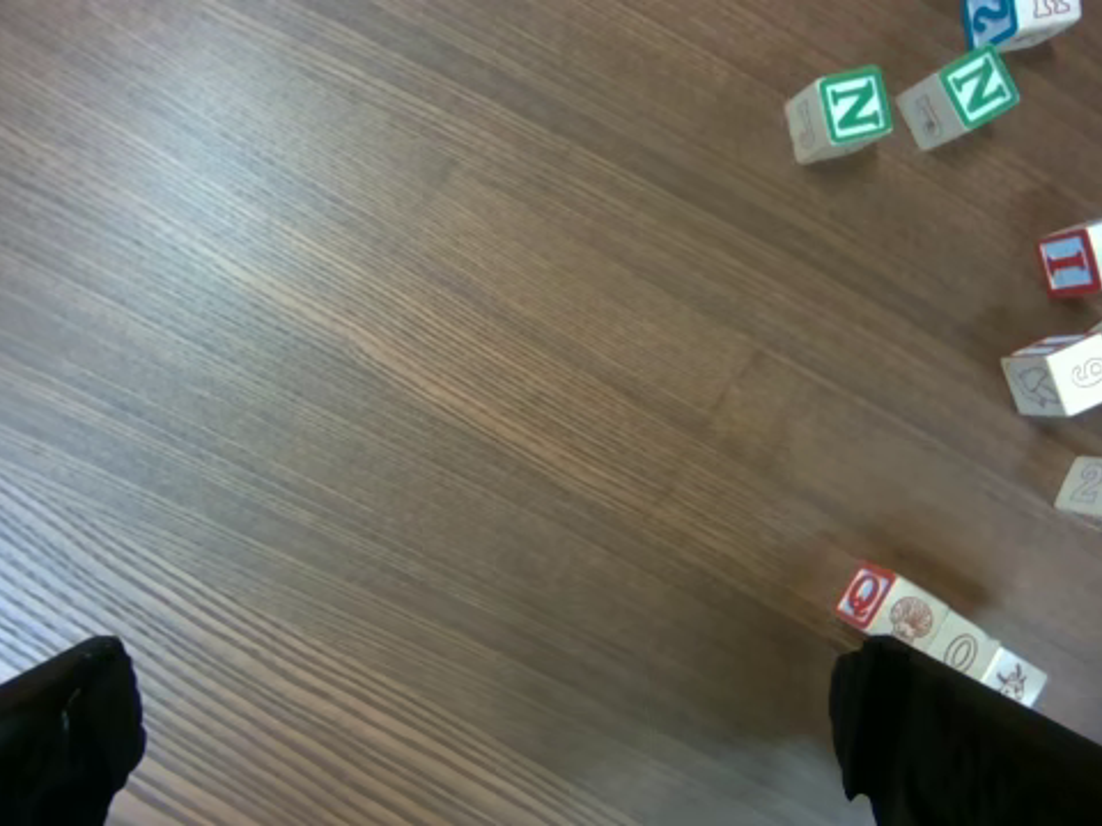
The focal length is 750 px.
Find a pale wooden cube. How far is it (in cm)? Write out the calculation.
Pixel: (1064, 382)
Edge pixels: (1049, 337), (1074, 414)
Size in the image = √((1074 - 1049)² + (414 - 337)²) = 81 px
True size ≈ 3.6 cm
Distance = focal length × true size / size in the image = 750 × 3.6 / 81 = 33.3 cm
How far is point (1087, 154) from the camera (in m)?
0.36
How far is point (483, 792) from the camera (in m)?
0.35
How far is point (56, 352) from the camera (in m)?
0.33
